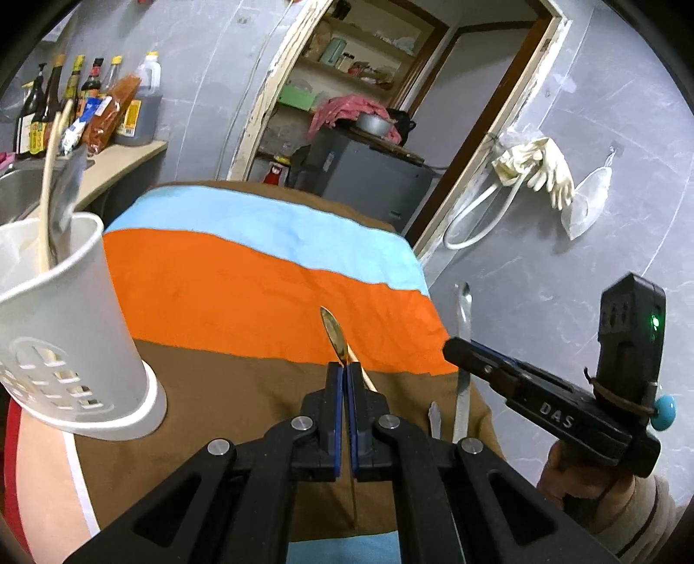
* **the surface at (350,257) range from camera:** 40.9 centimetres.
* **the surface at (359,125) depth:** 119.9 centimetres.
* **the surface at (269,79) ↔ the surface at (385,426) distance:** 74.8 centimetres.
* **line length the surface at (379,444) to the surface at (556,430):** 9.0 centimetres.
* **farther target (the surface at (439,265), the surface at (269,79)):** The surface at (439,265).
* **the surface at (379,444) camera depth:** 7.2 centimetres.
* **depth reading for the surface at (385,426):** 7.5 centimetres.
* **estimated depth of the surface at (556,430):** 8.3 centimetres.
